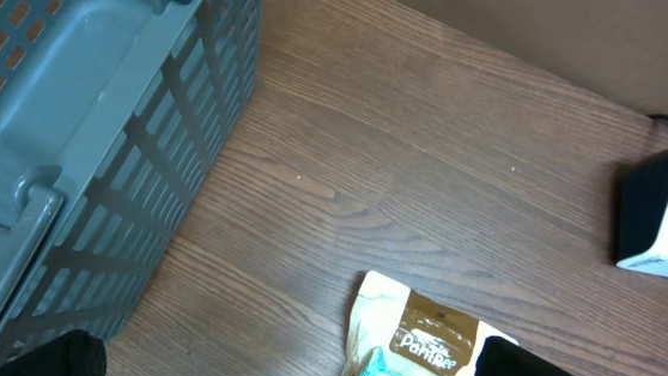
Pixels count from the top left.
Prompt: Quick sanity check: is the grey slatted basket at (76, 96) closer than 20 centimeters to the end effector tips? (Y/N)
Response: N

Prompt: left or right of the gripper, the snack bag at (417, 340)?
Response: From the hand's current position, the snack bag at (417, 340) is to the right.

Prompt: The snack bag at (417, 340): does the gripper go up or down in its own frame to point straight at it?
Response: To aim directly at the snack bag at (417, 340), the end effector must shift, in its own frame, down.

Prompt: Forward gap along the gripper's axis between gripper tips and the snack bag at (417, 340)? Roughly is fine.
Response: The axial distance from the jaws to the snack bag at (417, 340) is 20 centimeters.

